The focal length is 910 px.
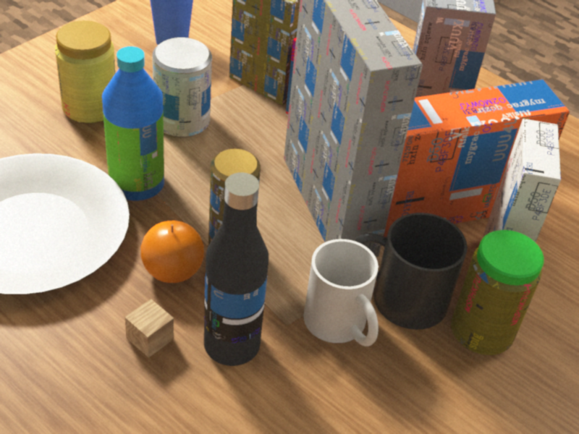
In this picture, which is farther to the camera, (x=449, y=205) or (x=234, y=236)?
(x=449, y=205)

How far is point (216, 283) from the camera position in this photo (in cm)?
85.8

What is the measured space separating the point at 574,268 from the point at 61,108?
687 millimetres

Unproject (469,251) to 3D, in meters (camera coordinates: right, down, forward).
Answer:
(0.215, 0.041, 1.086)

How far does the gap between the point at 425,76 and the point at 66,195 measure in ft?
1.622

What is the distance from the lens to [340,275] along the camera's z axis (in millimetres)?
993

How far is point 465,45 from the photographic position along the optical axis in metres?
1.177

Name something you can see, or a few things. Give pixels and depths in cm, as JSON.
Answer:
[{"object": "box", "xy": [527, 181], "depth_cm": 91.3}, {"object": "jar", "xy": [497, 291], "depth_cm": 90.2}, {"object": "mug", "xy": [340, 304], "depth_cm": 92.6}]

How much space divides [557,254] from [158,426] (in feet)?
1.715

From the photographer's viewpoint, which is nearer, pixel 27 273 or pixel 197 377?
pixel 197 377

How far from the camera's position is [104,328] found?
961 mm

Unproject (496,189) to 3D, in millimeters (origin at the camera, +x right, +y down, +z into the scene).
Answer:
(249, -34, 1093)

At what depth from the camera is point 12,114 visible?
119.2 centimetres

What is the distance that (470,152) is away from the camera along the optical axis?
3.379 feet

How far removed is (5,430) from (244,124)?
52.4 cm

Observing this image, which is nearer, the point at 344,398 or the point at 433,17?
the point at 344,398

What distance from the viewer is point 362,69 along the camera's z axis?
0.873 meters

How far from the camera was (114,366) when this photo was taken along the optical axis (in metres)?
0.929
